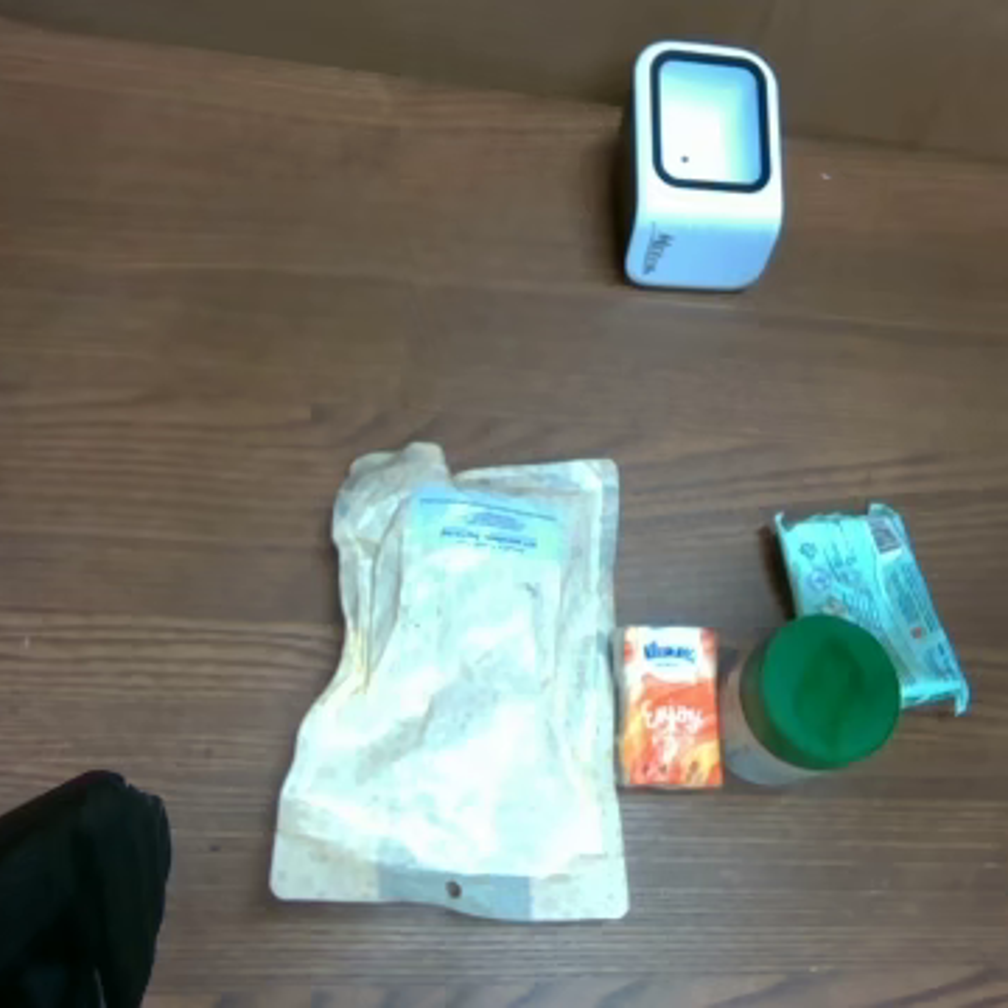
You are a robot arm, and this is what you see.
deeper object, the white barcode scanner vs the pale pouch near (452, 785):
the white barcode scanner
depth at the packet near (670, 740):
17.0 in
the packet near (670, 740) tip-to-tip length:
2.9 in
the packet near (670, 740) breadth:
1.8 in
